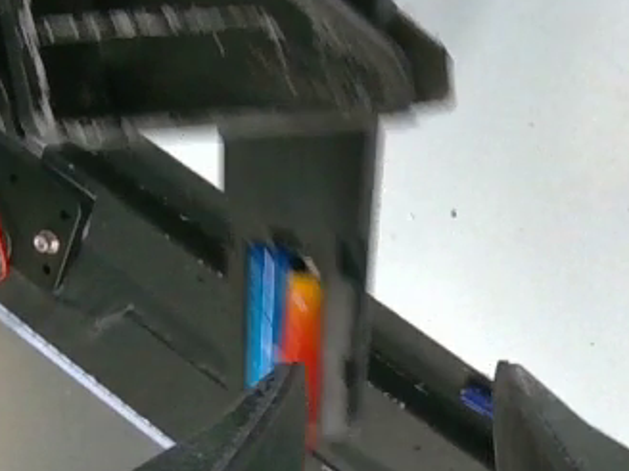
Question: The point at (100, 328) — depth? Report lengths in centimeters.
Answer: 46.7 centimeters

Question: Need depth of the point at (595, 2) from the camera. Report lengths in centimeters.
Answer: 30.2 centimeters

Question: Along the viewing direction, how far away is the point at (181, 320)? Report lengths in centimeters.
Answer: 44.0 centimeters

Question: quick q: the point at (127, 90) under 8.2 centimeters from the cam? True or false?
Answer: false

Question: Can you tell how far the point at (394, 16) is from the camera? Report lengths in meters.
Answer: 0.158 meters

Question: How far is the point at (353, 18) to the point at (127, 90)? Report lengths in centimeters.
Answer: 5.6 centimeters

